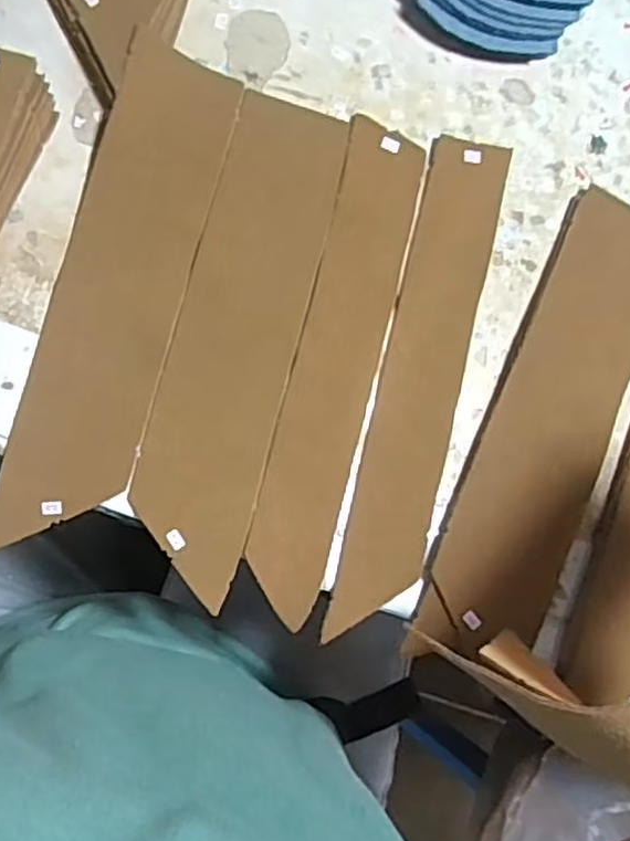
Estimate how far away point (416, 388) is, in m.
0.340
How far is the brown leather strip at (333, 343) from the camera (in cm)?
33.9
